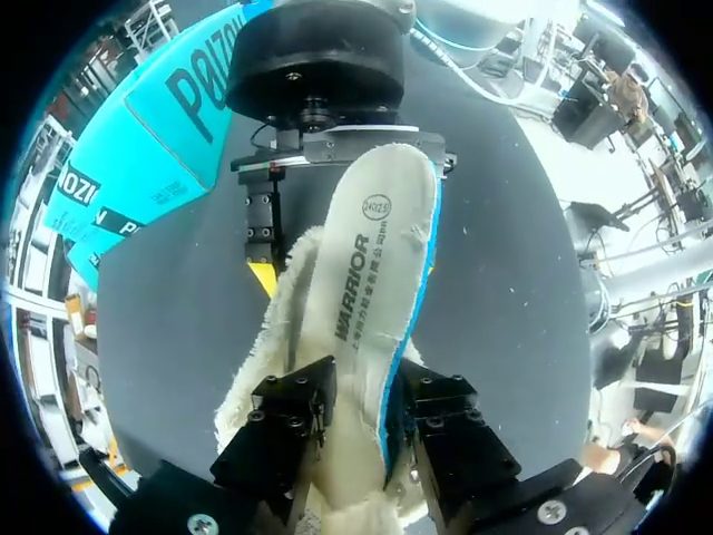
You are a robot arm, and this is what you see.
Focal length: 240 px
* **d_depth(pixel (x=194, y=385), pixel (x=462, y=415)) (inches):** 3.8
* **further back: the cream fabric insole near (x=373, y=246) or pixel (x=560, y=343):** pixel (x=560, y=343)
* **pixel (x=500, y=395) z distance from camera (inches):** 6.0
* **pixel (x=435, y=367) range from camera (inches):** 6.3
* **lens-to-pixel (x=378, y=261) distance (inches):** 4.0
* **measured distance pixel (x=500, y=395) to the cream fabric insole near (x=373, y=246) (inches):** 6.4
